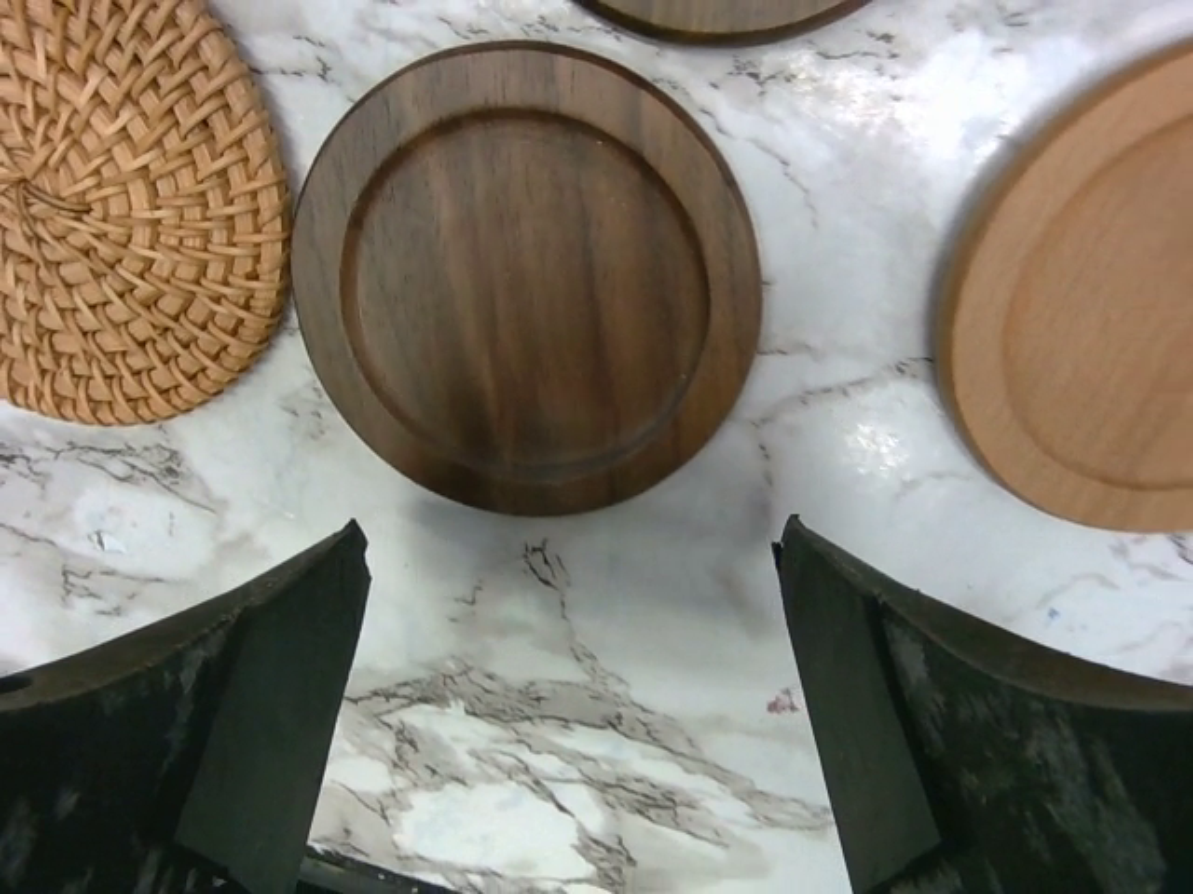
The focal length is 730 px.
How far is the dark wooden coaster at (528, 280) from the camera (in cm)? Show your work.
Physical span ≈ 8.7 cm
Opposite edges: (526, 43), (526, 513)
Span in pixels = 513 - 43 = 470 px
Depth = focal length * physical span / span in pixels = 730 * 8.7 / 470 = 13.5 cm
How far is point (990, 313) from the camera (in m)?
0.131
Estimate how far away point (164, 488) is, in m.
0.169
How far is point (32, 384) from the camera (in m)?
0.153
